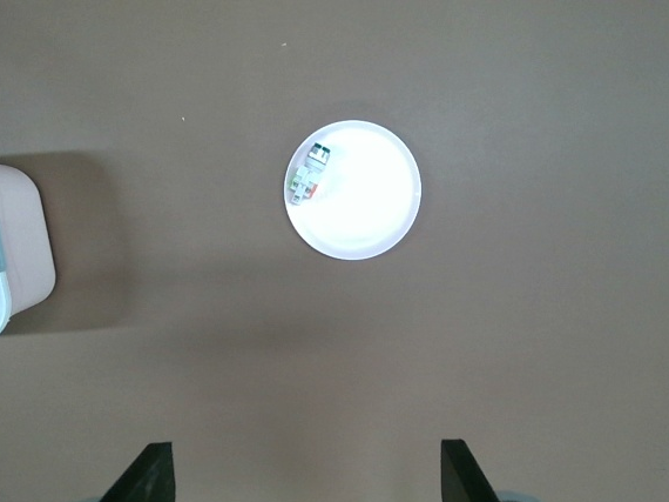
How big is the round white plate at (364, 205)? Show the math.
Actual size ≈ 18.4 cm
Edge pixels: (352, 121), (352, 259)
Size in pixels = 259 − 121 = 138 px
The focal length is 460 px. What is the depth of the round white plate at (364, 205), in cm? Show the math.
Depth = focal length × actual size / size in pixels = 460 × 18.4 / 138 = 61.3 cm
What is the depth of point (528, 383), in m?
0.672
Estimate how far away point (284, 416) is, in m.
0.697
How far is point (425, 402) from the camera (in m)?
0.684
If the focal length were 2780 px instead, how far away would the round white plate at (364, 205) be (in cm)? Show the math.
Depth = focal length × actual size / size in pixels = 2780 × 18.4 / 138 = 370.7 cm
